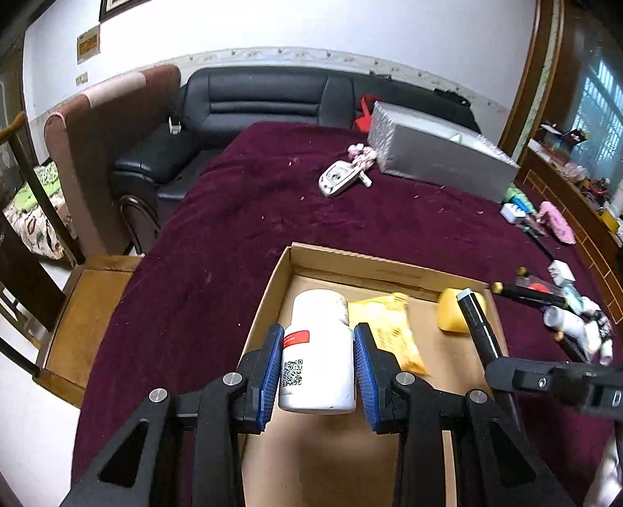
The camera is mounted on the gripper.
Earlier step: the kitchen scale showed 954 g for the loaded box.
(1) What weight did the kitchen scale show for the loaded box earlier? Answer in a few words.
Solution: 954 g
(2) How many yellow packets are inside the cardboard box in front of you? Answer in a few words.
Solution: One
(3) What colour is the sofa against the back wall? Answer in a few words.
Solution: Black
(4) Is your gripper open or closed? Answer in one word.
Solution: Open
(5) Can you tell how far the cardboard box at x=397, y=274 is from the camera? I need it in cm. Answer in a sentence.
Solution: The cardboard box at x=397, y=274 appears at a camera distance of 21.3 centimetres.
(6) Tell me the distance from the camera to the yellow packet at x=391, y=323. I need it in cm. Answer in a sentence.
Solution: The yellow packet at x=391, y=323 appears at a camera distance of 17.1 centimetres.
